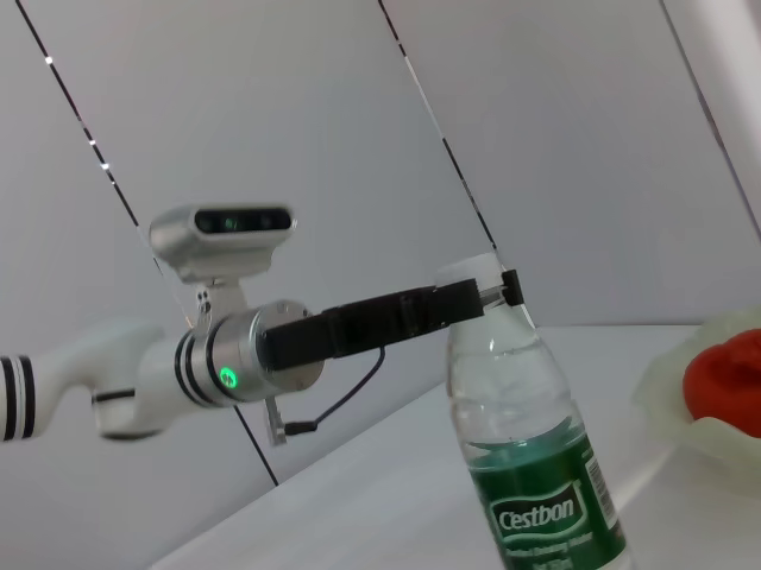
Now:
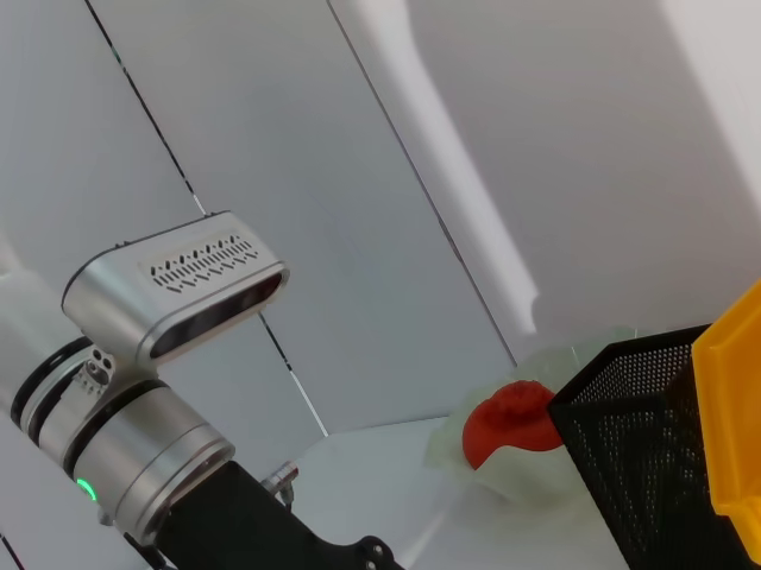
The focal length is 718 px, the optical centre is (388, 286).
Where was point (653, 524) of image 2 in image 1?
out of view
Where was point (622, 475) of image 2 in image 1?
out of view
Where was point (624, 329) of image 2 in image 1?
out of view
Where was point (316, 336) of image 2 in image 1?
[531, 225]
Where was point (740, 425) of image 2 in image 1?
out of view
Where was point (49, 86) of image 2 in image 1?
out of view
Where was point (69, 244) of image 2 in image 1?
[288, 118]
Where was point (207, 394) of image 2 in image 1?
[414, 277]
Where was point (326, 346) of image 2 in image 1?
[541, 236]
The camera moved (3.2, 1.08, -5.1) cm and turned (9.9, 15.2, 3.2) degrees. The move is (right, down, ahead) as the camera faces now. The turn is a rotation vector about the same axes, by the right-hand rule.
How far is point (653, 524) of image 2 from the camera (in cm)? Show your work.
Same point in image 1: out of view, so can't triangulate
Estimated depth ~ 36.2 cm
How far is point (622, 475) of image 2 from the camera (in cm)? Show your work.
Same point in image 1: out of view, so can't triangulate
Estimated depth ~ 36.2 cm
